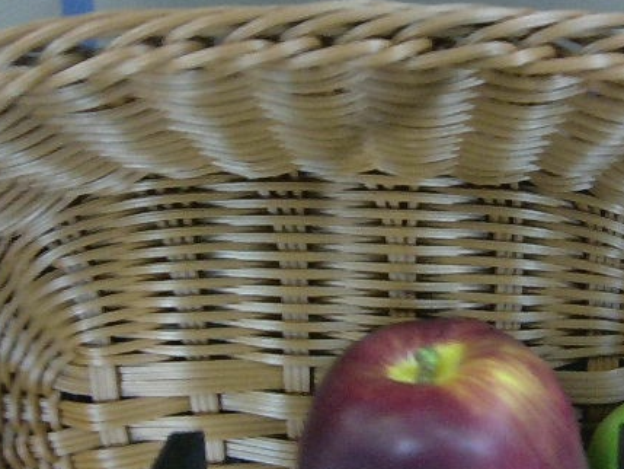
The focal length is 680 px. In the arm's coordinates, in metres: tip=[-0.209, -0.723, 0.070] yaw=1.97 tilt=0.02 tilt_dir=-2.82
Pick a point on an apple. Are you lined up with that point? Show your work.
Apple: pixel (440, 440)
Going straight down, the gripper lands at: (406, 438)
Error right in the image ≈ 0.008 m
Error up in the image ≈ 0.000 m
Image right, in the arm's axes = (cos(yaw), sin(yaw)) = (cos(1.97), sin(1.97)) = (-0.389, 0.921)
Image up, in the arm's axes = (-sin(yaw), cos(yaw)) = (-0.921, -0.389)
Move = error right × image right + error up × image up = 0.008 × (-0.389, 0.921) + 0.000 × (-0.921, -0.389) = (-0.003, 0.007) m
Goal = tip + move = (-0.209, -0.723) + (-0.003, 0.007) = (-0.212, -0.716) m
Distance to move = √((-0.003)² + 0.007²) = 0.008 m
Lined up (within 0.02 m)? 0.008 < 0.02, so yes
